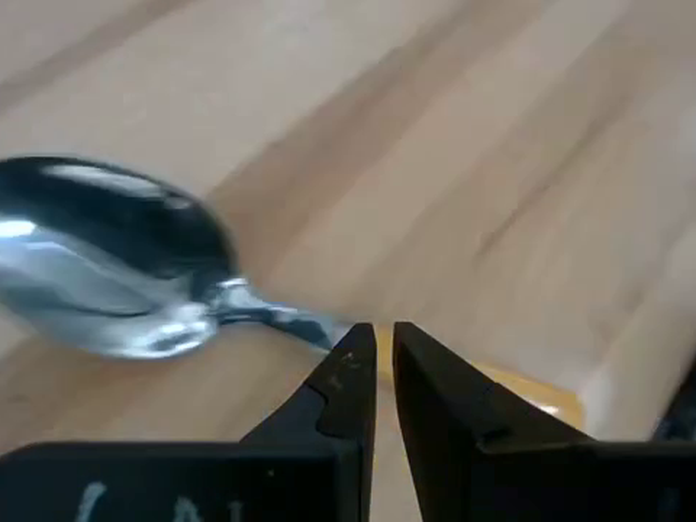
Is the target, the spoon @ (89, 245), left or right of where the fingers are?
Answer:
left
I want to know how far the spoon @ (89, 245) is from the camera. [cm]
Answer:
10.5
